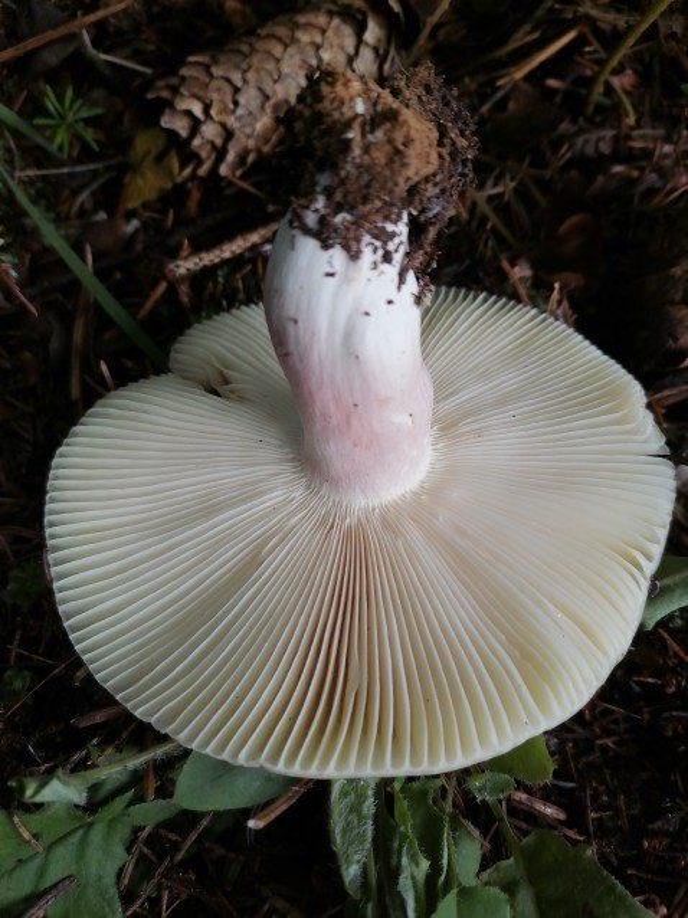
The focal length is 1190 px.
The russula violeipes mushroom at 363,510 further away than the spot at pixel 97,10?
no
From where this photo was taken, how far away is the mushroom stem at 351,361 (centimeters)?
19.0
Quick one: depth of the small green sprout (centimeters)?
26.1
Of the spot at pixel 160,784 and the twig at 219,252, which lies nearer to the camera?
spot at pixel 160,784
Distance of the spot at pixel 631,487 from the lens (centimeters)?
20.8
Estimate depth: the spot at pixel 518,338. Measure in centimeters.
23.8
